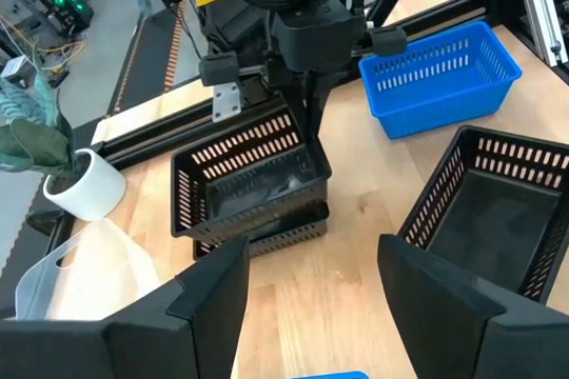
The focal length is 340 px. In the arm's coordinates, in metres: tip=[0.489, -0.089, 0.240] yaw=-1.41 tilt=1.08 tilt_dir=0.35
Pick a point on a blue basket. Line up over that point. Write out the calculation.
Blue basket: pixel (437, 85)
Going straight down, the gripper lands: below the image
Offset right in the image ≈ 0.131 m
Offset up in the image ≈ 0.345 m
Image right, in the arm's axes = (cos(yaw), sin(yaw)) = (cos(-1.41), sin(-1.41)) = (0.160, -0.987)
Image up, in the arm's axes = (-sin(yaw), cos(yaw)) = (0.987, 0.160)
Move = offset right × image right + offset up × image up = 0.131 × (0.160, -0.987) + 0.345 × (0.987, 0.160) = (0.361, -0.074) m
New position = tip + move = (0.489, -0.089) + (0.361, -0.074) = (0.850, -0.163) m
Distance to move = √(0.361² + (-0.074)²) = 0.369 m
Lined up to begin with (within 0.02 m)? 0.369 ≥ 0.02, so no
